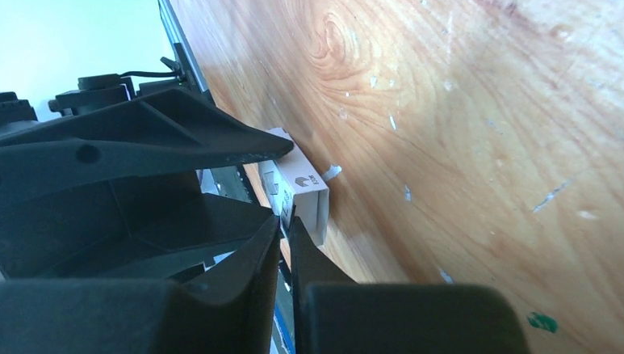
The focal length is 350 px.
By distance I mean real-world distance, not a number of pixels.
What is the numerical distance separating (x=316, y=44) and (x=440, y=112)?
66 mm

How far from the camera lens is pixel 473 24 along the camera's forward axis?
0.232 ft

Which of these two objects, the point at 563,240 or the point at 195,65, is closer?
the point at 563,240

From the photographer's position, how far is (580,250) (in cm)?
6.2

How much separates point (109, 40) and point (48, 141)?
2.053ft

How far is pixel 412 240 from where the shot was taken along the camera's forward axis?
0.106 metres

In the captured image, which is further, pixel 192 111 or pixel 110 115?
pixel 192 111

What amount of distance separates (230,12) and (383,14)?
164mm

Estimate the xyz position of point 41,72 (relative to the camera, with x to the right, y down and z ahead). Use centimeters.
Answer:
(-50.5, -19.5, 62.3)

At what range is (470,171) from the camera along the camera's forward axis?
8.0cm

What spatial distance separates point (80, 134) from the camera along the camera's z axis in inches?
5.65

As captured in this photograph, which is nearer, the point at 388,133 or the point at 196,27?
the point at 388,133

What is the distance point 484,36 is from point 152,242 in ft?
0.523

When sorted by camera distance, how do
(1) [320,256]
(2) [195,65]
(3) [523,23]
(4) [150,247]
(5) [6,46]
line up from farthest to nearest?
1. (5) [6,46]
2. (2) [195,65]
3. (4) [150,247]
4. (1) [320,256]
5. (3) [523,23]

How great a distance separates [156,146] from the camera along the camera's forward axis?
0.458 ft

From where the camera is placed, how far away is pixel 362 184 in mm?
125

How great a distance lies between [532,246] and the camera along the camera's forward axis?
0.231 feet

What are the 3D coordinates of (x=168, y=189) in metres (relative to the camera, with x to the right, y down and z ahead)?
(-0.080, 0.007, 0.191)

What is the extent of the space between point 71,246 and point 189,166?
71mm

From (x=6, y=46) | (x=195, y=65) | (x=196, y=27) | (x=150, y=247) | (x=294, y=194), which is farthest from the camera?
(x=6, y=46)

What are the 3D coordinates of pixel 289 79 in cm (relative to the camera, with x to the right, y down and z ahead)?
(-1.1, -4.6, 16.2)

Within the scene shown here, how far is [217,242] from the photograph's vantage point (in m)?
0.162
